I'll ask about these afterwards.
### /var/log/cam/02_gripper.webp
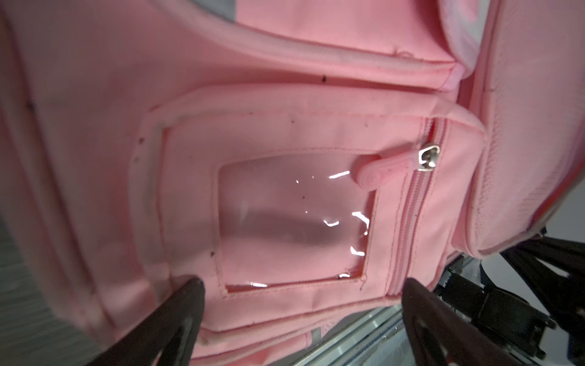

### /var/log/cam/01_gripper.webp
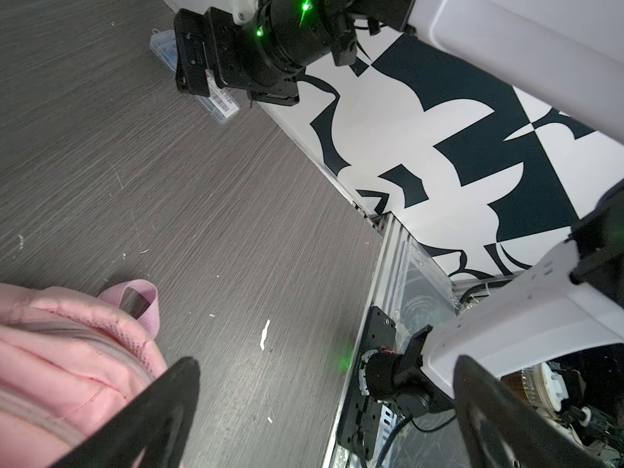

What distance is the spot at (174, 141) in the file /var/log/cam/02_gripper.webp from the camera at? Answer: around 0.076m
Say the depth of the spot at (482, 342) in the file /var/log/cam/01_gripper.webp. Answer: around 0.247m
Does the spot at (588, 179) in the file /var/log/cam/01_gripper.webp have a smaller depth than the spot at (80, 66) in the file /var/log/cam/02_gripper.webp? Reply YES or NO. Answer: NO
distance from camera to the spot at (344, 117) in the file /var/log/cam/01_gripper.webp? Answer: around 0.467m
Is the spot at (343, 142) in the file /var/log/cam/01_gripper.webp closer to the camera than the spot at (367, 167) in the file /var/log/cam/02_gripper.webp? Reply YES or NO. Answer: NO
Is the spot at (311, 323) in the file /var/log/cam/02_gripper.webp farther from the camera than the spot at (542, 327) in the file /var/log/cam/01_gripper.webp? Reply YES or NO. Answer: NO
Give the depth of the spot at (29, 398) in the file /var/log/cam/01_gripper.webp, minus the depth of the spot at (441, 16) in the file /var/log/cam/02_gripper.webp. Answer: 0.096m
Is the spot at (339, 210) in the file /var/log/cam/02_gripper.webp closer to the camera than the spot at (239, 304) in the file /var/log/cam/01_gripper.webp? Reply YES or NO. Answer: YES
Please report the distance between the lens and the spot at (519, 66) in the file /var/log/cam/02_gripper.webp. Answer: around 0.113m
